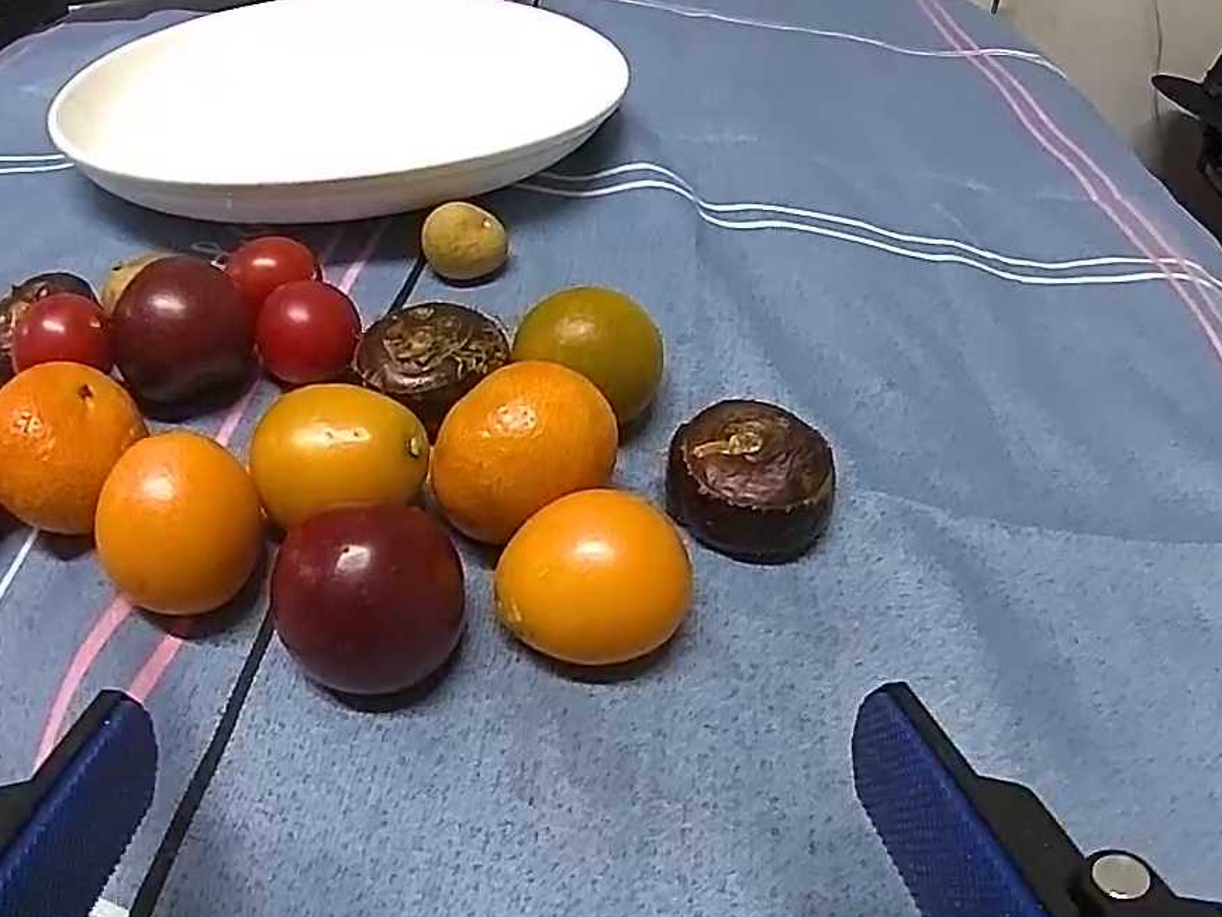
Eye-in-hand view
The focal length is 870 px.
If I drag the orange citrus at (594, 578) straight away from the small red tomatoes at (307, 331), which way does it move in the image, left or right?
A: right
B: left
A: right
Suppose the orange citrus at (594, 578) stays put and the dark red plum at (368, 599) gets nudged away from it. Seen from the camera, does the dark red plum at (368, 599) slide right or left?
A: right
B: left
B: left
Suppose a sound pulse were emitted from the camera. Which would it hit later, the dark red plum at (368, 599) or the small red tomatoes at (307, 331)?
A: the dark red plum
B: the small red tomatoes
B: the small red tomatoes
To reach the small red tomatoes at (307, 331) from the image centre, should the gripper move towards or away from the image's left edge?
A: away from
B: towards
B: towards
